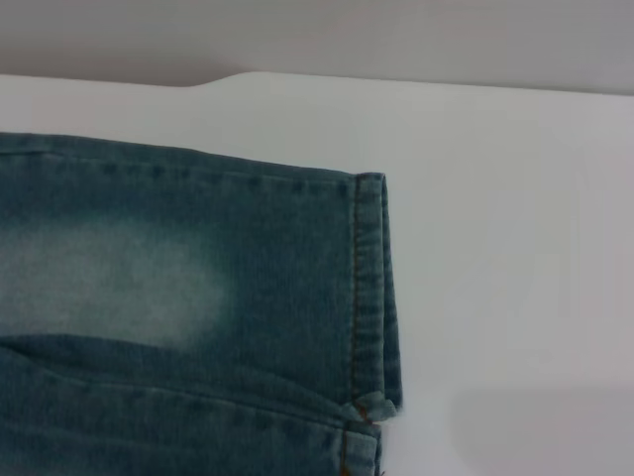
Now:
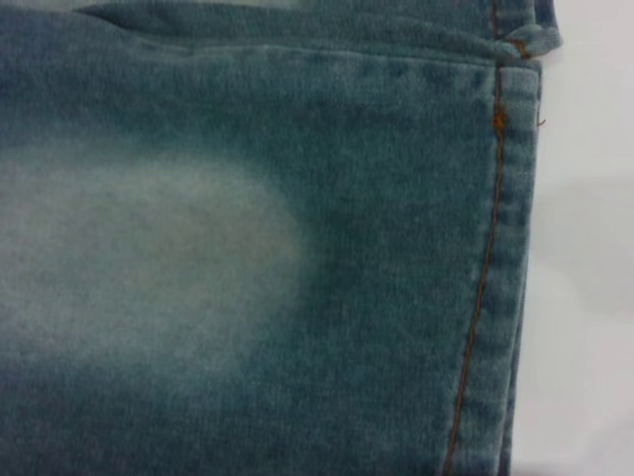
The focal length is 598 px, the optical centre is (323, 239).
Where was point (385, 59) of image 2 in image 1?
[254, 411]
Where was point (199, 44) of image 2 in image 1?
[97, 378]
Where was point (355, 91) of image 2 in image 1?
[225, 439]
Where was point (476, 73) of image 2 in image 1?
[327, 434]
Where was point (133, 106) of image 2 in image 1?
[25, 435]
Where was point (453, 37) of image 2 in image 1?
[310, 398]
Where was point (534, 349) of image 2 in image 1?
out of view
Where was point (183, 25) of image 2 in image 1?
[87, 358]
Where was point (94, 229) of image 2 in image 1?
out of view
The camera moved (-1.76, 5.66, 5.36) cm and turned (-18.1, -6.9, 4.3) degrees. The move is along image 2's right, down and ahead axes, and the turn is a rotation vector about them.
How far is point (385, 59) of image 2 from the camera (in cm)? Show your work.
Same point in image 1: (254, 411)
Lens distortion: small
Corrected for the turn = (254, 411) rotated by (18.1, 6.9, -4.3) degrees = (334, 219)
Shift in y = 219 - 59 = 160 px
Pixels from centre = 219 - 239 = -20 px
Depth = (focal length × move down - pixels from centre × move ahead) / shift = (598 × 5.66 - (-20) × 5.36) / 160 = (3384.68 - (-107.2)) / 160 = 3491.88 / 160 = 21.8 cm
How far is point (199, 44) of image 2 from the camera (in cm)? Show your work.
Same point in image 1: (97, 378)
Lens distortion: small
Corrected for the turn = (97, 378) rotated by (18.1, 6.9, -4.3) degrees = (184, 198)
Shift in y = 198 - 44 = 154 px
Pixels from centre = 198 - 239 = -41 px
Depth = (focal length × move down - pixels from centre × move ahead) / shift = (598 × 5.66 - (-41) × 5.36) / 154 = (3384.68 - (-219.76)) / 154 = 3604.44 / 154 = 23.4 cm
